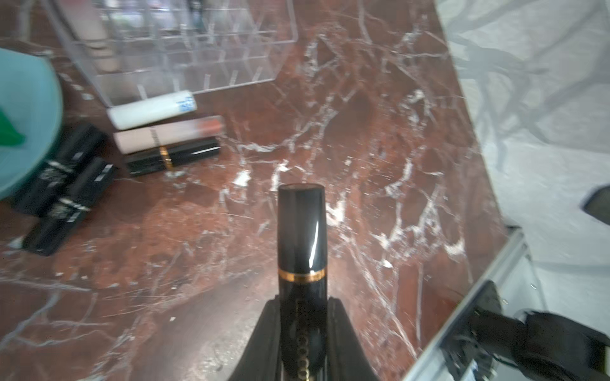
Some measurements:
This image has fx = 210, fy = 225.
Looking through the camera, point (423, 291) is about 36.1 cm away.
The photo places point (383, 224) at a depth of 33.8 cm.
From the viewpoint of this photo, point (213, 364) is 21.0 cm away.
